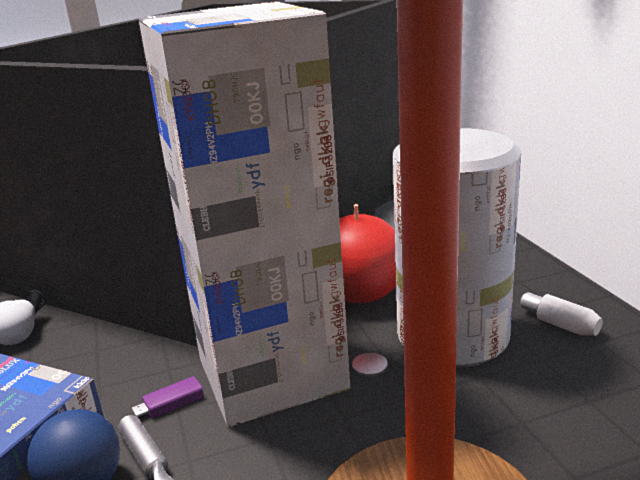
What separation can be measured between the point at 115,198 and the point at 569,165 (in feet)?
2.296

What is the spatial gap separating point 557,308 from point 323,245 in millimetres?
163

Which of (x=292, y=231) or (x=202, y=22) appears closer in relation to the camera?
(x=202, y=22)

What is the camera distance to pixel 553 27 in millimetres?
882

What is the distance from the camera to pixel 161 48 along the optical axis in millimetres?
263

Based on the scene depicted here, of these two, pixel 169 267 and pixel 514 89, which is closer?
pixel 169 267

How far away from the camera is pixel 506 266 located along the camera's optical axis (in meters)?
0.351

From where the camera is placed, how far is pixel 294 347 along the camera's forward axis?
33.6cm

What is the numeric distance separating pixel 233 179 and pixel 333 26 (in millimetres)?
228

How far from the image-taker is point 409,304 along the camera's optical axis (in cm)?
22.3

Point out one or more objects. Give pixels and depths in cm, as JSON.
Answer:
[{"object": "plug", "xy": [563, 314], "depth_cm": 39.0}, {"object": "box", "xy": [254, 198], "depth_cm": 29.7}]

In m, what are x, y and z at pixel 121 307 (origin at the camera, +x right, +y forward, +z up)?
(-0.130, 0.431, -0.044)

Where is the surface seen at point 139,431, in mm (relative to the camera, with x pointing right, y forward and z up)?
(-89, 326, -95)

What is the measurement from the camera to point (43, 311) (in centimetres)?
46.4

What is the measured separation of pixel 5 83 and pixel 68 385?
0.188 metres

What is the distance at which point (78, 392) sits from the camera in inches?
13.16

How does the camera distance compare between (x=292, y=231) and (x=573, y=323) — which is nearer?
(x=292, y=231)

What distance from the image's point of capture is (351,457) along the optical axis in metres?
0.304
